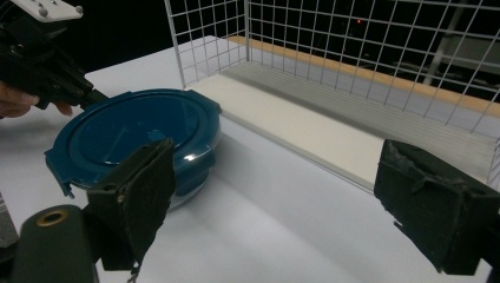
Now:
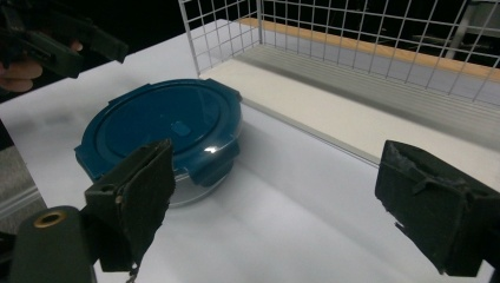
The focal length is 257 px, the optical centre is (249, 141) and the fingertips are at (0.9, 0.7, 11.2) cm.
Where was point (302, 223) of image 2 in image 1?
[277, 237]
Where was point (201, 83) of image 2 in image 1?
[182, 93]
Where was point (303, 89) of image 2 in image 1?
[286, 106]
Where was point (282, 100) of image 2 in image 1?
[264, 116]
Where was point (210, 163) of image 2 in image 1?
[187, 171]
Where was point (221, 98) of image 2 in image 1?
[200, 109]
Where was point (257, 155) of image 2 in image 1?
[235, 167]
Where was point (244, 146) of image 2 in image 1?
[222, 158]
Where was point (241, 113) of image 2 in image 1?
[219, 125]
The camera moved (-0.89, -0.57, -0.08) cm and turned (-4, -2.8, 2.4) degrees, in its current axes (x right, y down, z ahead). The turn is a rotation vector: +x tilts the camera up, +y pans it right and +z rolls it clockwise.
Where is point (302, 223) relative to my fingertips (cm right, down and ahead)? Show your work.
Same point in image 1: (277, 237)
Lens distortion: small
With the camera's turn undone = (277, 237) rotated by (4, 2.8, -2.4) degrees = (293, 216)
Disparity in x = 293 - 302 = -9 px, too small to triangulate
Depth by eye ≈ 22.2 cm
Right of the camera = (x - centre x) * depth / focal length = (302 - 249) * 22.2 / 257 = 4.6 cm
Down from the camera = (y - centre y) * depth / focal length = (223 - 141) * 22.2 / 257 = 7.1 cm
From the fingertips = (right, down, depth) - fingertips = (4.6, 7.1, 22.2) - (0.9, 0.7, 11.2) = (3.7, 6.4, 11.0) cm
Would closing now pinch that exact spot? no
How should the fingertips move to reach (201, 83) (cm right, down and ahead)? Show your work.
Same point in image 1: (182, 93)
Lens distortion: small
With the camera's turn undone = (182, 93) rotated by (4, 2.8, -2.4) degrees = (192, 77)
Disparity in x = 192 - 201 = -9 px, too small to triangulate
Depth by eye ≈ 27.6 cm
Right of the camera = (x - centre x) * depth / focal length = (201 - 249) * 27.6 / 257 = -5.2 cm
Down from the camera = (y - centre y) * depth / focal length = (83 - 141) * 27.6 / 257 = -6.2 cm
From the fingertips = (right, down, depth) - fingertips = (-5.2, -6.2, 27.6) - (0.9, 0.7, 11.2) = (-6.1, -6.9, 16.4) cm
Would closing now pinch that exact spot? no
